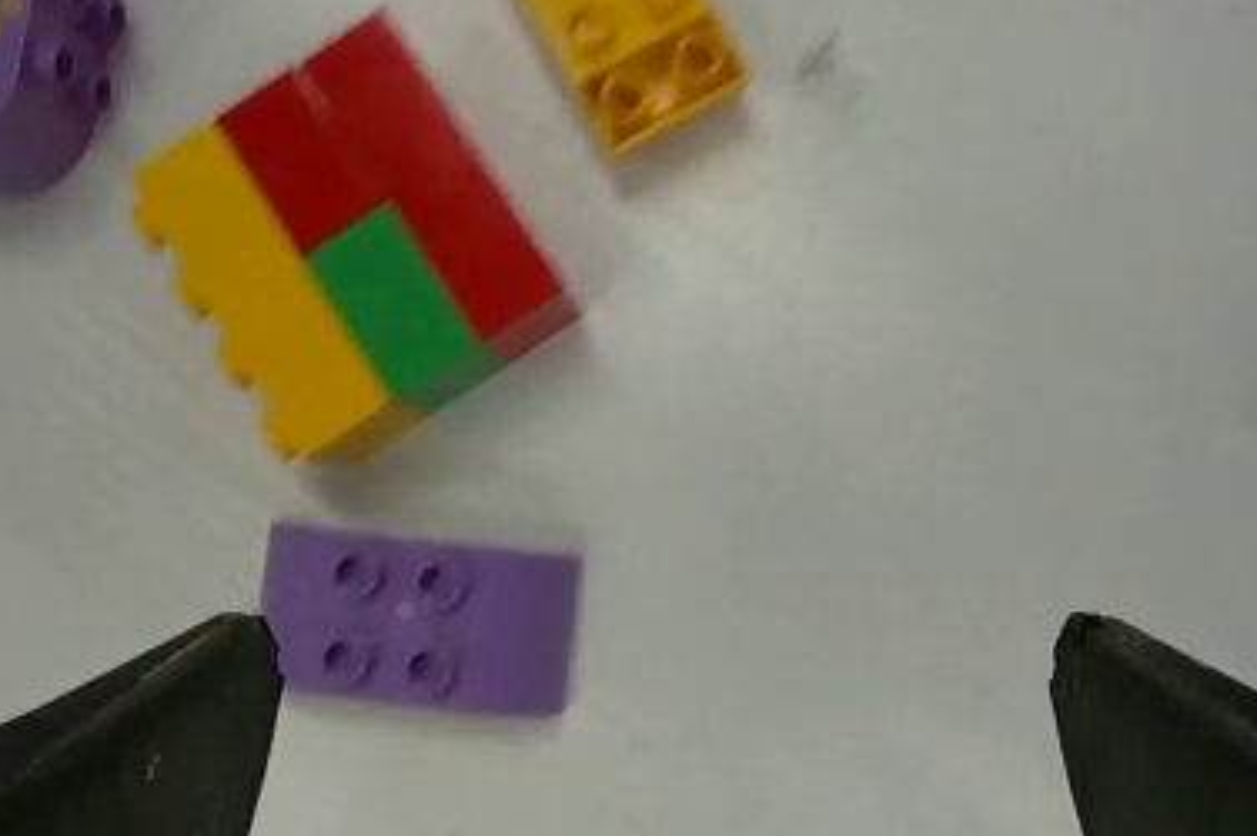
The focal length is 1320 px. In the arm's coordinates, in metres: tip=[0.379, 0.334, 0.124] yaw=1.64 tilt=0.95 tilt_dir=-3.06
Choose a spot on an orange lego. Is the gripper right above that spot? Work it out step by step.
Orange lego: pixel (620, 5)
Where the gripper would land: (677, 621)
Offset right in the image: about -0.010 m
Offset up in the image: about 0.118 m
Image right, in the arm's axes = (cos(yaw), sin(yaw)) = (cos(1.64), sin(1.64)) = (-0.069, 0.998)
Image up, in the arm's axes = (-sin(yaw), cos(yaw)) = (-0.998, -0.069)
Move = offset right * image right + offset up * image up = -0.010 * (-0.069, 0.998) + 0.118 * (-0.998, -0.069) = (-0.117, -0.018) m
Goal = tip + move = (0.379, 0.334) + (-0.117, -0.018) = (0.262, 0.316) m
Distance to move = sqrt((-0.117)^2 + (-0.018)^2) = 0.118 m
Lined up (within 0.02 m)? 0.118 >= 0.02, so no
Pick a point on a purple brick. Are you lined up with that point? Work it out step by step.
Purple brick: pixel (382, 616)
Where the gripper would land: (677, 621)
Offset right in the image: about -0.054 m
Offset up in the image: about 0.001 m
Image right, in the arm's axes = (cos(yaw), sin(yaw)) = (cos(1.64), sin(1.64)) = (-0.069, 0.998)
Image up, in the arm's axes = (-sin(yaw), cos(yaw)) = (-0.998, -0.069)
Move = offset right * image right + offset up * image up = -0.054 * (-0.069, 0.998) + 0.001 * (-0.998, -0.069) = (0.003, -0.054) m
Goal = tip + move = (0.379, 0.334) + (0.003, -0.054) = (0.382, 0.280) m
Distance to move = sqrt(0.003^2 + (-0.054)^2) = 0.054 m
Lined up (within 0.02 m)? 0.054 >= 0.02, so no
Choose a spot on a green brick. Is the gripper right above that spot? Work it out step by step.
Green brick: pixel (376, 272)
Where the gripper would land: (677, 621)
Offset right in the image: about -0.054 m
Offset up in the image: about 0.063 m
Image right, in the arm's axes = (cos(yaw), sin(yaw)) = (cos(1.64), sin(1.64)) = (-0.069, 0.998)
Image up, in the arm's axes = (-sin(yaw), cos(yaw)) = (-0.998, -0.069)
Move = offset right * image right + offset up * image up = -0.054 * (-0.069, 0.998) + 0.063 * (-0.998, -0.069) = (-0.059, -0.058) m
Goal = tip + move = (0.379, 0.334) + (-0.059, -0.058) = (0.320, 0.276) m
Distance to move = sqrt((-0.059)^2 + (-0.058)^2) = 0.083 m
Lined up (within 0.02 m)? 0.083 >= 0.02, so no
